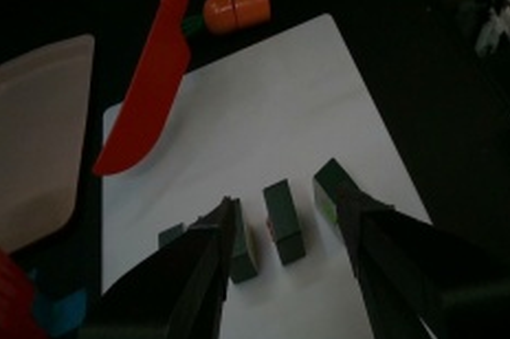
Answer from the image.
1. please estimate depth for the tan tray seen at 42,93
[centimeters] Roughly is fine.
41
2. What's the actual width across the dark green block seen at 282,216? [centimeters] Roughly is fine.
2
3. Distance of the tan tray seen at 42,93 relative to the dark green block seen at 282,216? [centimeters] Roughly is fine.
34
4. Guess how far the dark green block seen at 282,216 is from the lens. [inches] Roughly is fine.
10
